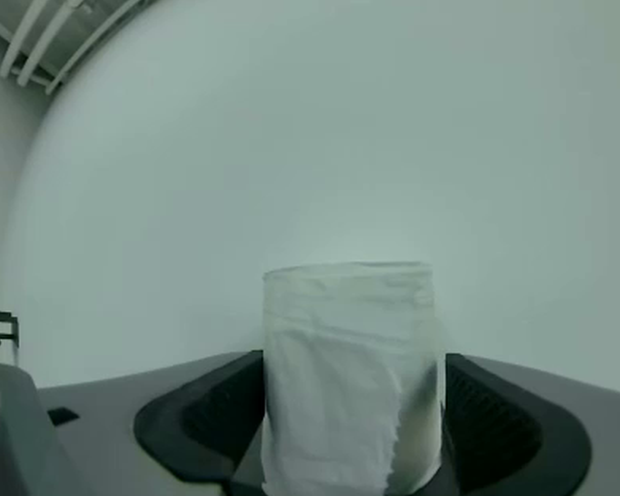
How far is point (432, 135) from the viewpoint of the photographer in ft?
0.56

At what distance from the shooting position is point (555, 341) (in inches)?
4.50

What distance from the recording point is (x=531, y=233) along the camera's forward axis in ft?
0.44

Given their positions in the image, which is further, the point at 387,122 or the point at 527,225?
the point at 387,122

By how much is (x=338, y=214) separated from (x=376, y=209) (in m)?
0.03

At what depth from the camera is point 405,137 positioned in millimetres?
176

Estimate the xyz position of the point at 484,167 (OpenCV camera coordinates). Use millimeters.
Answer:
(139, -66, 155)

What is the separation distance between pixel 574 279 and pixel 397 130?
0.19 meters

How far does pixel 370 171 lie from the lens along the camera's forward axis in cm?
17.9

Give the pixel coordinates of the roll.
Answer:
(351, 374)

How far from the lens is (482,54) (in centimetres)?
16.7

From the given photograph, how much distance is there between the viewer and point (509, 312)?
0.13m

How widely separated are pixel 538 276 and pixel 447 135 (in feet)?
0.45

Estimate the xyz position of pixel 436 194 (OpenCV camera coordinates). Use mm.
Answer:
(97, -42, 165)

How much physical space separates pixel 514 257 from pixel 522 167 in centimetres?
7.9

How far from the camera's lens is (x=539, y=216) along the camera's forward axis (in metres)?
0.13
